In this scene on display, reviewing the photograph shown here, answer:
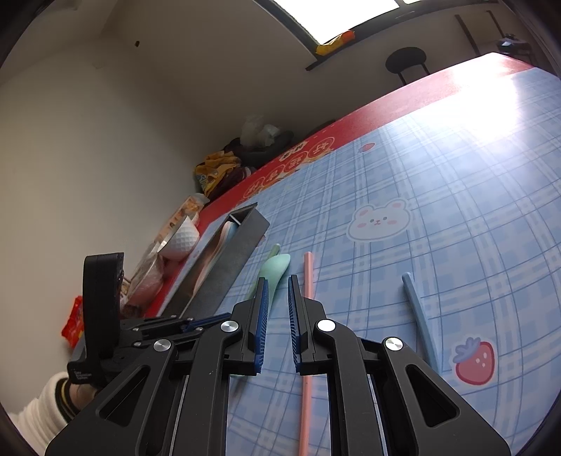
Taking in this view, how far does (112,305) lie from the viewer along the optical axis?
0.386ft

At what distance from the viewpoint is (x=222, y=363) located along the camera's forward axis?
0.06 m

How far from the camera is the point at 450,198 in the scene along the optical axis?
13.9 centimetres

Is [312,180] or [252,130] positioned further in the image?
[252,130]

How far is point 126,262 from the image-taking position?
29.61 inches

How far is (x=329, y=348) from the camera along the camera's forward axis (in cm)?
7.1

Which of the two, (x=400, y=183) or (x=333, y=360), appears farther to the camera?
(x=400, y=183)

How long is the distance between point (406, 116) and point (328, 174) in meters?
0.18

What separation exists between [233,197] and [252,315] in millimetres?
610

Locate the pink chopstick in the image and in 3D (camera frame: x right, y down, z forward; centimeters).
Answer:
[308, 277], at (2.9, 4.0, 19.4)

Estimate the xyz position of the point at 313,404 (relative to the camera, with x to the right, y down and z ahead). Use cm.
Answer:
(2.5, 11.3, 10.9)

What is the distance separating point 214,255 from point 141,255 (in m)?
0.68

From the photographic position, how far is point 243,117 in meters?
1.25

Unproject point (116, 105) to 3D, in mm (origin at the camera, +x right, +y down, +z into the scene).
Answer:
(-930, -743, 830)

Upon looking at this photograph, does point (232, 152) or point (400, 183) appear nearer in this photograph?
point (400, 183)

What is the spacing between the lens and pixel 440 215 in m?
0.14

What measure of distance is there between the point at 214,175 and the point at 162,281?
0.61 metres

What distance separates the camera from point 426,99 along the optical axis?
0.27 meters
